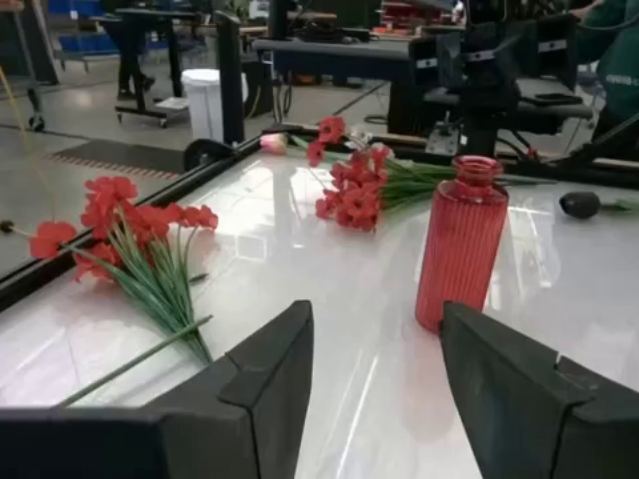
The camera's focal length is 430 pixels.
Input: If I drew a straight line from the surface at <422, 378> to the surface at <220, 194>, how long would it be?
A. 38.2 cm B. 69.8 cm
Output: A.
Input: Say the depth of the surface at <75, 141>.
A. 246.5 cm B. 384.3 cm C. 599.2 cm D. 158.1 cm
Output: B.
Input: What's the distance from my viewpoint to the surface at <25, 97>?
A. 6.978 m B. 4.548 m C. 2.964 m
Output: B.
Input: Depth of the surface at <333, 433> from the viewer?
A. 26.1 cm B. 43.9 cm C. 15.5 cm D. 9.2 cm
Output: A.
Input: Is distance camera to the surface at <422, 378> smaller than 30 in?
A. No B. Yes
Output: B.
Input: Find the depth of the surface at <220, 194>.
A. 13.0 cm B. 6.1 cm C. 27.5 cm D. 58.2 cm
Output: D.
